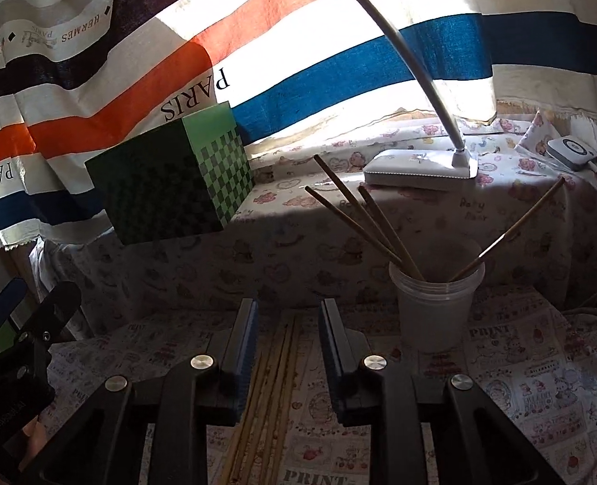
Report the depth value at the spot at pixel (x=130, y=35). Use a full sentence. -> The estimated depth of the spot at pixel (x=130, y=35) from the camera is 25.5cm.
Estimate how far the spot at pixel (x=322, y=473) lies from the spot at pixel (x=495, y=321) in the physical scene. Use a full sentence. -> The real-world distance between the spot at pixel (x=495, y=321) and the spot at pixel (x=322, y=473) is approximately 25.3cm.
How far is the spot at pixel (x=130, y=35) away from the spot at pixel (x=167, y=397)? Use a full sentence. -> The spot at pixel (x=130, y=35) and the spot at pixel (x=167, y=397) are 40.7cm apart.
Ranking the spot at pixel (x=282, y=117) and the spot at pixel (x=422, y=59) by distance from the camera, which comes out farther? Use a full sentence. -> Of the spot at pixel (x=282, y=117) and the spot at pixel (x=422, y=59), the one with the larger depth is the spot at pixel (x=282, y=117).
How far from the camera would you say the spot at pixel (x=322, y=473) is? Use a full sentence. -> The range from the camera to the spot at pixel (x=322, y=473) is 18.9cm.
Kindly provide the distance between the spot at pixel (x=220, y=208) and the spot at pixel (x=422, y=59). Use a full sentence. -> A string stretched from the spot at pixel (x=220, y=208) to the spot at pixel (x=422, y=59) would measure 27.8cm.
In this image, is the spot at pixel (x=495, y=321) over 10cm away from the camera? True or false? -> True.
